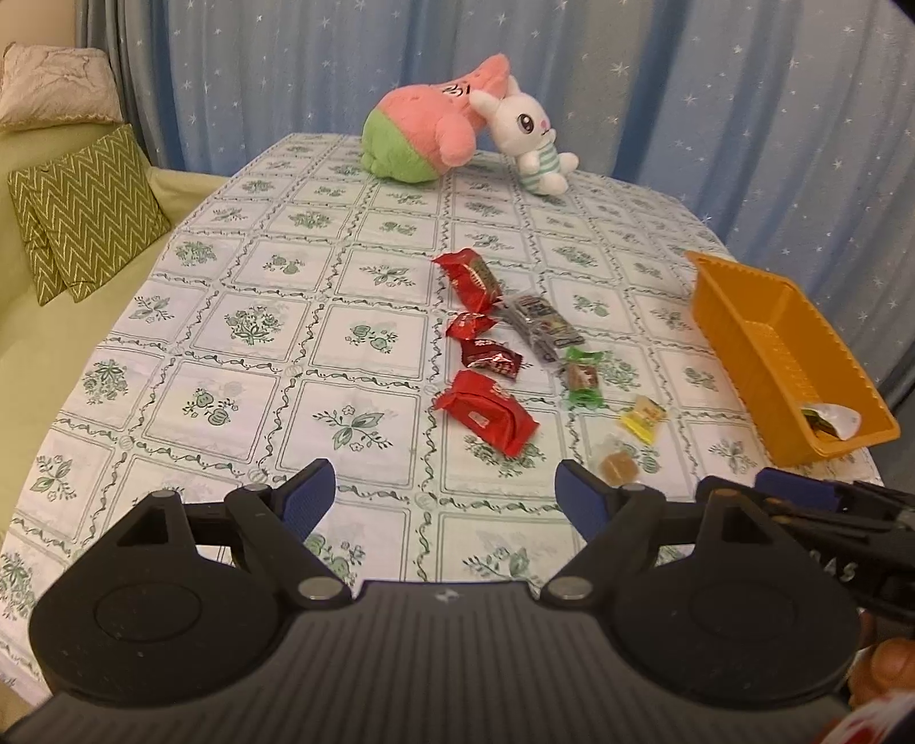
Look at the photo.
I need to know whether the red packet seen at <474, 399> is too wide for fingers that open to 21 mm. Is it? Yes.
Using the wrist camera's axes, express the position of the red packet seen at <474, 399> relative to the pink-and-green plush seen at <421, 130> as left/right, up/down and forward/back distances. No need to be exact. Right 48 mm, down 306 mm and back 203 mm.
